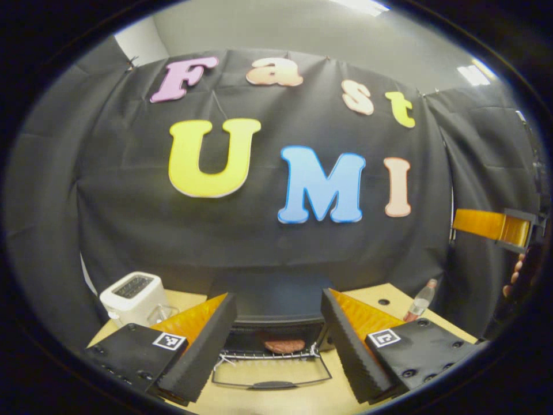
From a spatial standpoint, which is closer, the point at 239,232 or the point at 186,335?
the point at 186,335

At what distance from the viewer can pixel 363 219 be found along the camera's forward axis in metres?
0.704

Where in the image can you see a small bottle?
(419, 302)

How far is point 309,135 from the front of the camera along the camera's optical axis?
25.69 inches

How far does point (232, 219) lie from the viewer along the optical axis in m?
0.620

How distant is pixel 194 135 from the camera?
58.3cm

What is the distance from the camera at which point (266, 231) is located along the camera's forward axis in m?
0.645

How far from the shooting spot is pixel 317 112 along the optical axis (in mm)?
648

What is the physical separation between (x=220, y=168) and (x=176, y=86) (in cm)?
52.4

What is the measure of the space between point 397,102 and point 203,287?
1.412 meters

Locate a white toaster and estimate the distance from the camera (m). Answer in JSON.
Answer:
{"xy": [132, 297], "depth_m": 0.314}

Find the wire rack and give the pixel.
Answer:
[273,356]

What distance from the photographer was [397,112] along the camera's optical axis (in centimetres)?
70.3

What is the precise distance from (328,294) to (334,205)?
0.590 meters

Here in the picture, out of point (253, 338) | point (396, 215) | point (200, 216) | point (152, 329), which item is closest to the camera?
point (152, 329)

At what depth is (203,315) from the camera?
0.326 ft

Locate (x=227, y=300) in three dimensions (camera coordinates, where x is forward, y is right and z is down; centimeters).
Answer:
(13.2, -4.0, 8.7)

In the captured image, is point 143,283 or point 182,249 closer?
point 143,283

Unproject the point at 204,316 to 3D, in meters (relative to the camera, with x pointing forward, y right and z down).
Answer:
(0.098, -0.049, 0.084)

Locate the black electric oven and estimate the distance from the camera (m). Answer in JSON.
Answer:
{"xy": [273, 309], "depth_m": 0.342}

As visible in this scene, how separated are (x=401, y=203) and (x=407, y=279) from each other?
505mm
